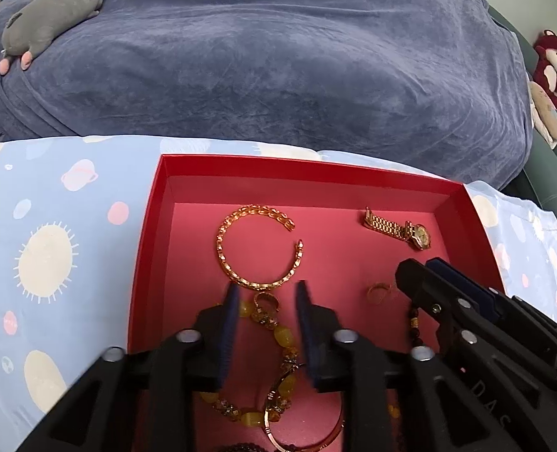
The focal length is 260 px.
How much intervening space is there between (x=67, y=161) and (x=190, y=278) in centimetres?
17.5

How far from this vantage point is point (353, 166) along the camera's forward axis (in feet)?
0.51

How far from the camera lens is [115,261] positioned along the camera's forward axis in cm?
14.5

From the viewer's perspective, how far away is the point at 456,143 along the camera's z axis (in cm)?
63.2

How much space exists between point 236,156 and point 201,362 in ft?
0.36

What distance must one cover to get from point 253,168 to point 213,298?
0.08 metres

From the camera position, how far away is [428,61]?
0.62 metres

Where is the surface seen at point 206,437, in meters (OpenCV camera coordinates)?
(-0.039, 0.120, 0.103)

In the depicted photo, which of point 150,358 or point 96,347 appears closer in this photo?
point 150,358

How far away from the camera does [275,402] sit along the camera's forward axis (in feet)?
0.39

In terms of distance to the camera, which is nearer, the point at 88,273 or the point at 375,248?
the point at 88,273

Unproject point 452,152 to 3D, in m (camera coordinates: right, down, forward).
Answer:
(0.561, -0.232, 0.659)

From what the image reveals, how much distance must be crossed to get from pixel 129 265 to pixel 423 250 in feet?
0.74

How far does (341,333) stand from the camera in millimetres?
79

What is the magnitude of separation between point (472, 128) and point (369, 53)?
410mm

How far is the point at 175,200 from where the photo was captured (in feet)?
0.55

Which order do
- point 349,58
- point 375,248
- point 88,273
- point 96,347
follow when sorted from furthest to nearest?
point 349,58 → point 375,248 → point 88,273 → point 96,347

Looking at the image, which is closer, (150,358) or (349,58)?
(150,358)

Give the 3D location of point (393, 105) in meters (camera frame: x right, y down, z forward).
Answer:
(0.302, -0.309, 0.563)

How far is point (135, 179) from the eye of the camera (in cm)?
18.0

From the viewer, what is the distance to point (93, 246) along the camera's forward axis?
146mm

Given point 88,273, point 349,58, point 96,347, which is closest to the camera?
point 96,347

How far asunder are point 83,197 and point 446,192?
30.6 cm
